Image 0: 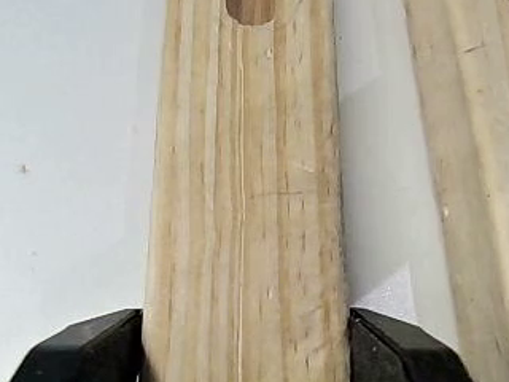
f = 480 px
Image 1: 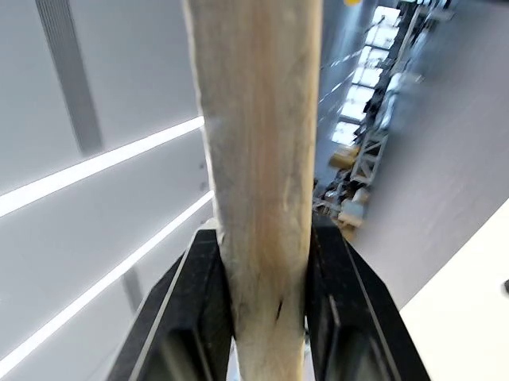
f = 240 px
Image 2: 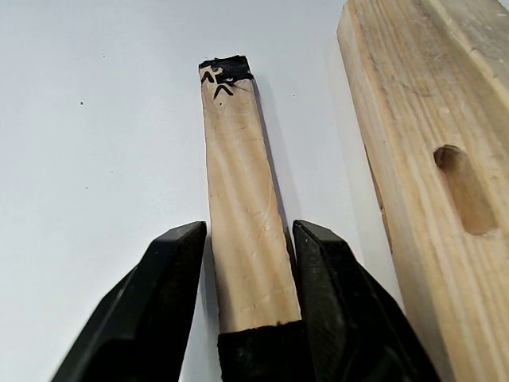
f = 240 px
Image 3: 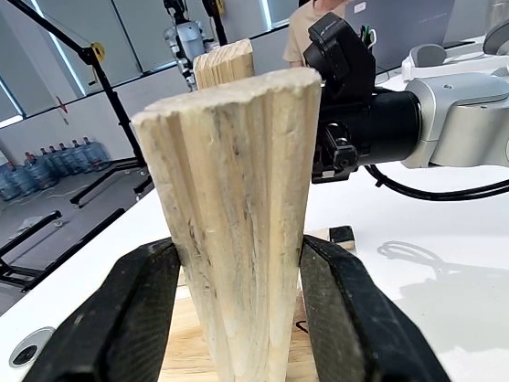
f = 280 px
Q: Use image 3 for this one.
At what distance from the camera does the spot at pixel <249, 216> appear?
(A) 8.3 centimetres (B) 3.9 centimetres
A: (A) 8.3 centimetres
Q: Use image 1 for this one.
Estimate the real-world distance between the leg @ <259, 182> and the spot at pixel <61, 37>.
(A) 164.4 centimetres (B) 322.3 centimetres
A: (A) 164.4 centimetres
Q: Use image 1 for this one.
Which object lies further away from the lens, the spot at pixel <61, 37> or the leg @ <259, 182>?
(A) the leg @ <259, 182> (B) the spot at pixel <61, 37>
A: (B) the spot at pixel <61, 37>
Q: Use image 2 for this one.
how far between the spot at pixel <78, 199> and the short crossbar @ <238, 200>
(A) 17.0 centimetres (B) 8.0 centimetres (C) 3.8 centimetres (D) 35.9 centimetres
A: (B) 8.0 centimetres
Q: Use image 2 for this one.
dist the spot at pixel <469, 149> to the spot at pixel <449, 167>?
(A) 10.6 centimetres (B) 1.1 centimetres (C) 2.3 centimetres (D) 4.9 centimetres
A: (B) 1.1 centimetres
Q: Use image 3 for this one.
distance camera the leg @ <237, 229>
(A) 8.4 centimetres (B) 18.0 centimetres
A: (A) 8.4 centimetres
